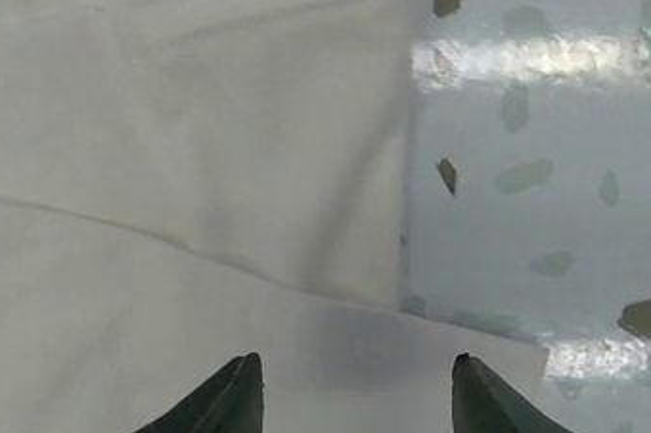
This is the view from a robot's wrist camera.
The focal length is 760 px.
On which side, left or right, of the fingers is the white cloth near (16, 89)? left
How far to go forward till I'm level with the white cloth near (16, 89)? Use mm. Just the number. 65
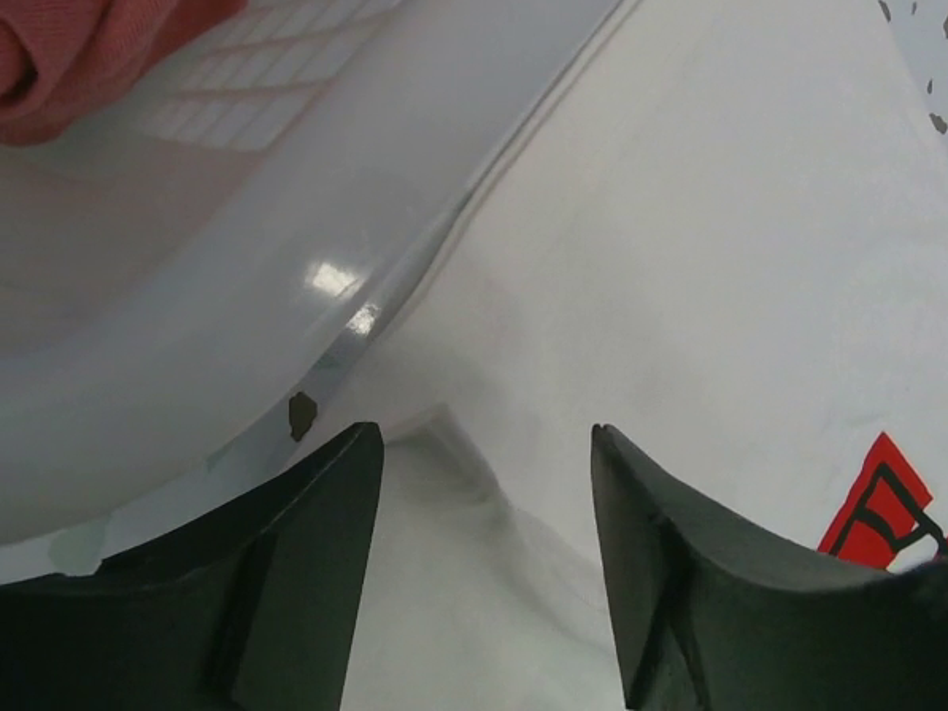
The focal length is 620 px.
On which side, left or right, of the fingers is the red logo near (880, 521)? right
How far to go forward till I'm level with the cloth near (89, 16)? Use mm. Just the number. 16
